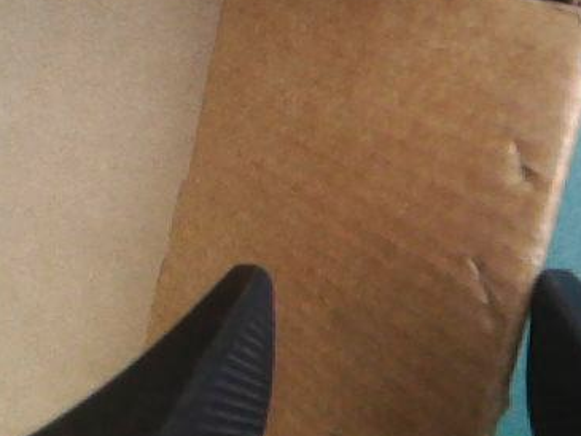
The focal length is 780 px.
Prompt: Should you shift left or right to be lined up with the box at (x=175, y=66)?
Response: Left

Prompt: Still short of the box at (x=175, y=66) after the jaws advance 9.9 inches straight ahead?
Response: No

